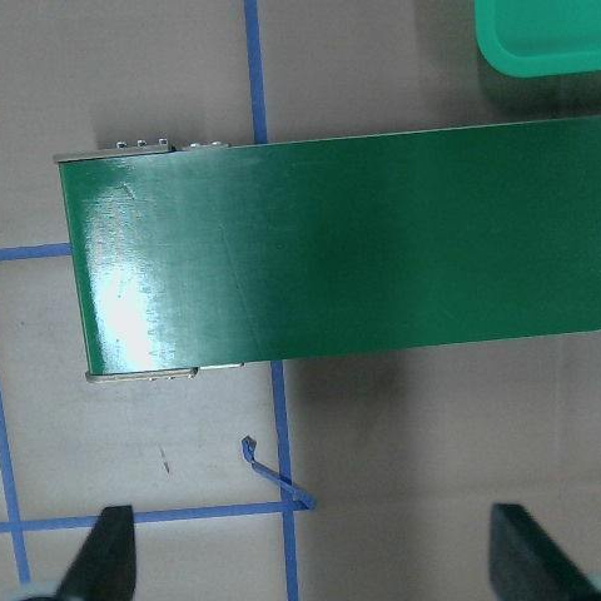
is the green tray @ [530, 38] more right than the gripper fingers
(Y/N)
Y
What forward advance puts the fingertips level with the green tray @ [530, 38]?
It's 312 mm.
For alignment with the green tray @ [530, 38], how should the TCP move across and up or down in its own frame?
It's 189 mm to the right and 231 mm up in the gripper's frame.
